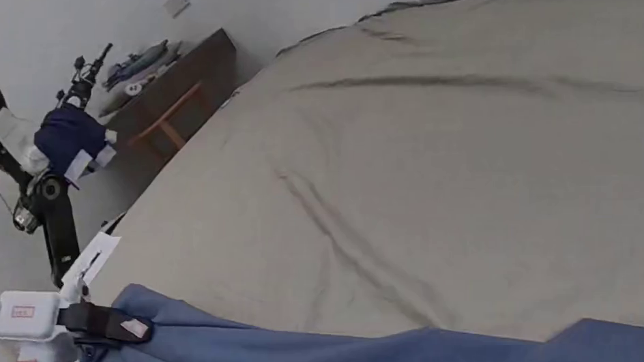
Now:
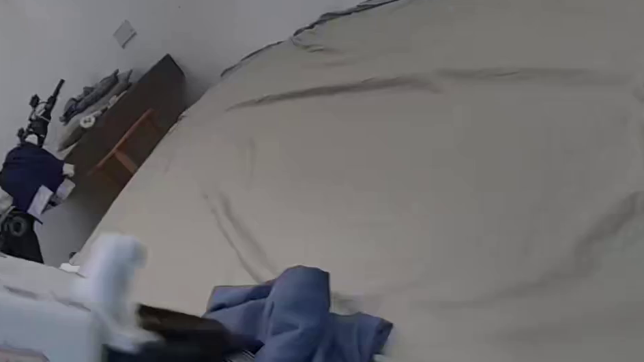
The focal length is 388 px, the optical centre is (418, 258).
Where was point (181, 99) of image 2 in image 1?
[232, 75]
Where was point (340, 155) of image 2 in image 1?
[449, 150]
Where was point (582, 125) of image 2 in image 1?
out of view
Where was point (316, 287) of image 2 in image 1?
moved
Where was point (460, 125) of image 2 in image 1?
[586, 137]
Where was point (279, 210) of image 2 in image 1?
[381, 201]
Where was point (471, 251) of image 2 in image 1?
[622, 270]
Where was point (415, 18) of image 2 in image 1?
[503, 18]
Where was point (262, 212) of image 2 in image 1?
[358, 201]
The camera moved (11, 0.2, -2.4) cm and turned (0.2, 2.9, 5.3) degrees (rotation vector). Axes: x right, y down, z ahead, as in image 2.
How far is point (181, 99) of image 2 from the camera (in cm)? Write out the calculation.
Same point in image 1: (232, 75)
Lens distortion: too large to triangulate
Depth by eye ≈ 162.6 cm
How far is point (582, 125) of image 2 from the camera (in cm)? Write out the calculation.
Same point in image 1: out of view, so can't triangulate
Depth by eye ≈ 36.3 cm
